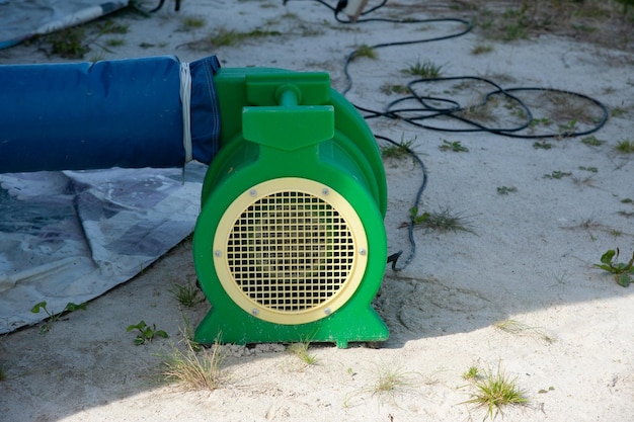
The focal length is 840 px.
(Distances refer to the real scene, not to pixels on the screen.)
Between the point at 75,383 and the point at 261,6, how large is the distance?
4623 millimetres

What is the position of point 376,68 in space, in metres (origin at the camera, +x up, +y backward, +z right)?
(0.85, -5.02, 0.35)

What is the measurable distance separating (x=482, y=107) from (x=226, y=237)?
249 centimetres

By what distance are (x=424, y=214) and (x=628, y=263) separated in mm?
738

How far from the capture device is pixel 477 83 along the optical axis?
477 centimetres

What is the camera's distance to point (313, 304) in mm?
2307

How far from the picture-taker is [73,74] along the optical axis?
2.38 meters

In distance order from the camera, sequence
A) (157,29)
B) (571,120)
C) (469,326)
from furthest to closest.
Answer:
(157,29) > (571,120) > (469,326)

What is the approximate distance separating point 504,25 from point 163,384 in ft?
14.5

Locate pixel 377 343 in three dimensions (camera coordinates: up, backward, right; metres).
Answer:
(-0.37, -2.37, 0.17)

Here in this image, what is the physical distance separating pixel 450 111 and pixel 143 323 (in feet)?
7.79

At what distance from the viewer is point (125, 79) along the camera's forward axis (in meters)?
2.38

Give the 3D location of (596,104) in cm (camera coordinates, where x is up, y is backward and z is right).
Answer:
(57, -448, 149)

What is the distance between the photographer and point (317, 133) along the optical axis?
2145 mm

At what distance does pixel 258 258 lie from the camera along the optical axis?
2.26m

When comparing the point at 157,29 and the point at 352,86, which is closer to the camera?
the point at 352,86

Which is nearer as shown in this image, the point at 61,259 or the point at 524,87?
the point at 61,259

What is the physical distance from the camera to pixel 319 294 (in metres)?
2.30

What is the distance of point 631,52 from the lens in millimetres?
5387

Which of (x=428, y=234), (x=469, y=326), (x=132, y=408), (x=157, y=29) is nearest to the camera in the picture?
(x=132, y=408)

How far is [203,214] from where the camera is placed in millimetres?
2201

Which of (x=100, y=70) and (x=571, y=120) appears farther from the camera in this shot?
(x=571, y=120)

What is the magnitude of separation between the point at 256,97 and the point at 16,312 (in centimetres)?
97
